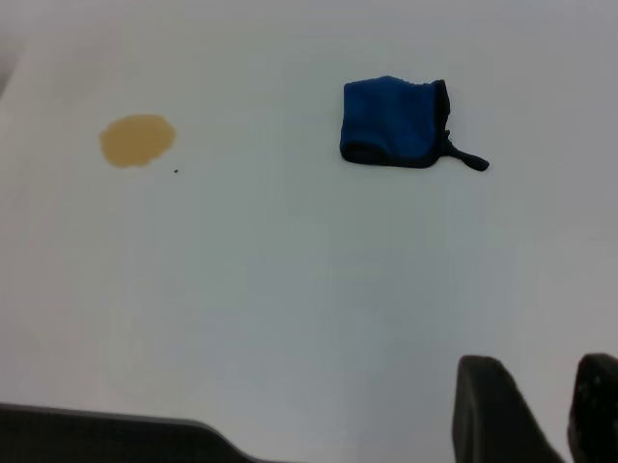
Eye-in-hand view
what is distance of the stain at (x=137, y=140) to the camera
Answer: 620 mm
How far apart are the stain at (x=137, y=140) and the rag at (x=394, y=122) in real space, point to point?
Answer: 269 mm
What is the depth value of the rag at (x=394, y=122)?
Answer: 612 mm
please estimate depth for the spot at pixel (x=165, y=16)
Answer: 718 mm
